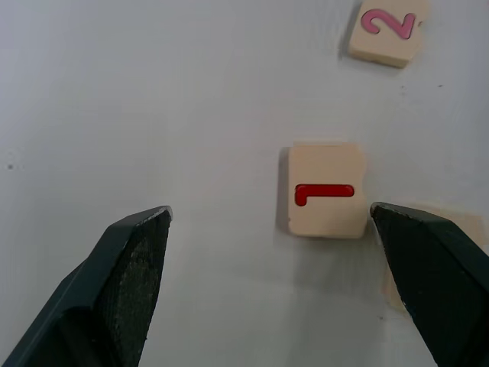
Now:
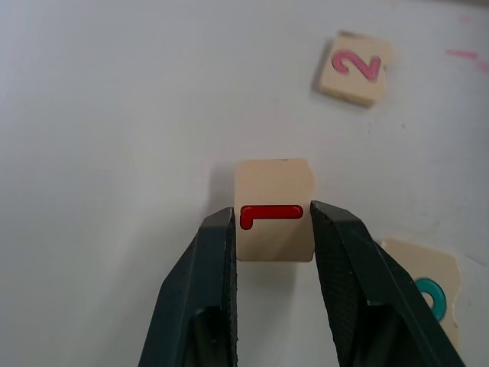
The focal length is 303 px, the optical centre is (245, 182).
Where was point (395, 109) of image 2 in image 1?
[431, 69]
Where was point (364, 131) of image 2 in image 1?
[398, 94]
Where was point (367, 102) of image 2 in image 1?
[401, 62]
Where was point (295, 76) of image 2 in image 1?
[322, 41]
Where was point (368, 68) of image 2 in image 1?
[401, 26]
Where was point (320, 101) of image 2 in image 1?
[350, 65]
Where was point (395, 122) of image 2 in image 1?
[432, 82]
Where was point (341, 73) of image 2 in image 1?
[372, 34]
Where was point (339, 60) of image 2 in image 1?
[370, 21]
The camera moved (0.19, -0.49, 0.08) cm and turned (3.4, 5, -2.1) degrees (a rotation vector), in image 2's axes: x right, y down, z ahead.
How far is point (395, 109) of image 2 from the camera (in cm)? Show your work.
Same point in image 1: (431, 69)
Lens distortion: small
Without the rotation = (431, 69) rotated by (-3.4, -5, 2.1) degrees = (397, 100)
Shift in y = 100 - 109 = -9 px, too small to triangulate
Depth by eye ≈ 13.8 cm
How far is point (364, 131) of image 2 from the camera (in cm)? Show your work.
Same point in image 1: (398, 94)
Lens distortion: small
Without the rotation = (398, 94) rotated by (-3.4, -5, 2.1) degrees = (367, 121)
Shift in y = 121 - 131 = -10 px
Pixels from centre = 121 - 182 = -61 px
Depth = (focal length · move down - pixels from centre · move ahead) / shift = (303 · (-0.49) - (-61) · 0.08) / (-10) = (-148.47 - (-4.88)) / (-10) = -143.59 / (-10) = 14.4 cm
